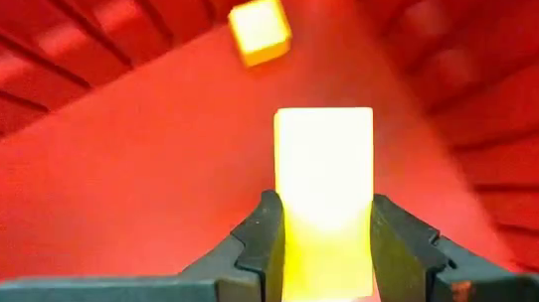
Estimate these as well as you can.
How long do you think the yellow block seen at x=323, y=134 is?
2.3 inches

